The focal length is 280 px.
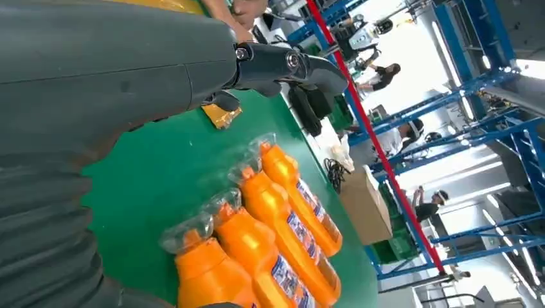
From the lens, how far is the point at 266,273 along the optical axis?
0.354 m

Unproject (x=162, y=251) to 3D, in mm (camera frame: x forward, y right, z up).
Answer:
(313, -131, -110)

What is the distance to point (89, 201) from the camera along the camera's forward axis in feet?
0.864

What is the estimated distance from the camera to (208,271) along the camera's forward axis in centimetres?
28.4

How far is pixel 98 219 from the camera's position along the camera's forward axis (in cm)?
26.5

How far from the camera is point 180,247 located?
0.294 metres

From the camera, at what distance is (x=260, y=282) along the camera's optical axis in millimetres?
346

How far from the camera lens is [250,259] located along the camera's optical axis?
346 millimetres

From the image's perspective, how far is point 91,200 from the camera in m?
0.266

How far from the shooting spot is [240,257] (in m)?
0.346
